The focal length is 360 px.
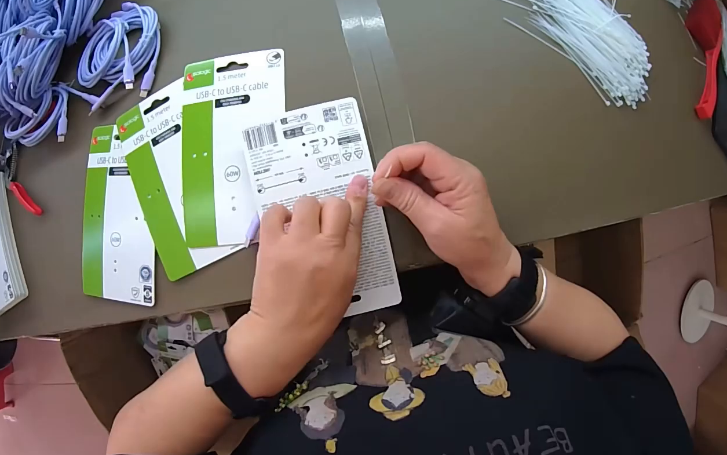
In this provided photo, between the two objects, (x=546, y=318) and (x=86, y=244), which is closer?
(x=546, y=318)

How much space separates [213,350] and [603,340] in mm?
334

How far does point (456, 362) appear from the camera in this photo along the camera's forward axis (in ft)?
0.783

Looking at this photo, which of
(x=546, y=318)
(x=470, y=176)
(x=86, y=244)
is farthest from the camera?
(x=86, y=244)

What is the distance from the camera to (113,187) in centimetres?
29.1

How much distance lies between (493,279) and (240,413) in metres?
0.216

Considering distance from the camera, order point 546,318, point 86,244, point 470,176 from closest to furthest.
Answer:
point 470,176 → point 546,318 → point 86,244

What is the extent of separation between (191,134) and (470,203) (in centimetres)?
24.8

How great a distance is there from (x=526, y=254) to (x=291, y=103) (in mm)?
240

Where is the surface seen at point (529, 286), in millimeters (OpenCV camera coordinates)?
(133, 45, 259)

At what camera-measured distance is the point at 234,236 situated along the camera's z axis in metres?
0.297

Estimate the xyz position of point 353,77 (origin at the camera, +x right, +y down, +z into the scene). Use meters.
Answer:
(-0.008, -0.136, 0.302)

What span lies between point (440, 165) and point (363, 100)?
11.1cm

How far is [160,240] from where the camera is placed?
0.293 m

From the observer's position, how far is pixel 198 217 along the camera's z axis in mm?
293

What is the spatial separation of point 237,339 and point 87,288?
0.218m

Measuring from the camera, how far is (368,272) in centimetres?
29.7

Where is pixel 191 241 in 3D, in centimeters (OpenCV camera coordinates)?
(-15.6, 1.1, 29.6)

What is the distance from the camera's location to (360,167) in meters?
0.288

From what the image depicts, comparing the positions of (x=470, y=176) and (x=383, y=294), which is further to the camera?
(x=383, y=294)

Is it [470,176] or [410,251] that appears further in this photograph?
[410,251]

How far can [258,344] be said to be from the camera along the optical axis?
8.65 inches

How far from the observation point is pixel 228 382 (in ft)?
0.700
